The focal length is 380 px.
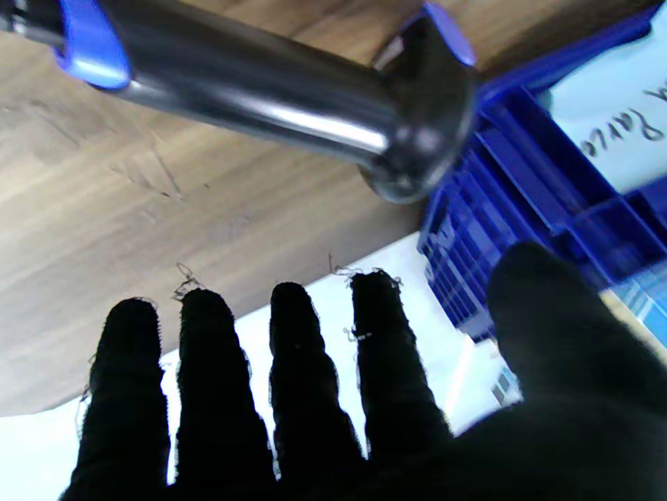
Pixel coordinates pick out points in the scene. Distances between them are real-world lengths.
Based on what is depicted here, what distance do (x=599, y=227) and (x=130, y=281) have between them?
0.307 m

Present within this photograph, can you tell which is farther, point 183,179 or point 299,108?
point 183,179

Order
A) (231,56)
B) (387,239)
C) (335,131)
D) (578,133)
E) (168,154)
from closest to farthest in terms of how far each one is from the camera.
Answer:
(231,56), (335,131), (168,154), (578,133), (387,239)

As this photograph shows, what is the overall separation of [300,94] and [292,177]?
0.150 metres

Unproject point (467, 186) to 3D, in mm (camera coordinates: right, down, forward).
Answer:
(89, -43, 266)

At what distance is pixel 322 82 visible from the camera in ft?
0.381

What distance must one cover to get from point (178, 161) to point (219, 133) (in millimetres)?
27

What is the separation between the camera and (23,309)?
24.8 cm

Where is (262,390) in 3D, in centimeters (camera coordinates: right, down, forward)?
(-9.8, 19.0, 51.2)

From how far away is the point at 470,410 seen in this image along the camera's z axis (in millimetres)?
465

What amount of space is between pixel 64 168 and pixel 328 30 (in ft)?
0.448

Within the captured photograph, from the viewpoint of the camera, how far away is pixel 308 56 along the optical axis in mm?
114

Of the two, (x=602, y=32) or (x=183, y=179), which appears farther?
(x=602, y=32)

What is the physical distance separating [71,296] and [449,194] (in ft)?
0.964

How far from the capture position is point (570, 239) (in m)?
0.214

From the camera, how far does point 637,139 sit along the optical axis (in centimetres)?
23.0

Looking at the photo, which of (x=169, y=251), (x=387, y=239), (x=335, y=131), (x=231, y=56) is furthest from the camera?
(x=387, y=239)

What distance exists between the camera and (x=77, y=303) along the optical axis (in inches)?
10.83

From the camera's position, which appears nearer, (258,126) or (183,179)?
(258,126)

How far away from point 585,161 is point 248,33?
0.193m

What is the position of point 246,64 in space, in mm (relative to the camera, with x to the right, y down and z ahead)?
(-24, -51, 102)

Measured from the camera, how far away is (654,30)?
24.2 cm

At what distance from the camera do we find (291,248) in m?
0.374
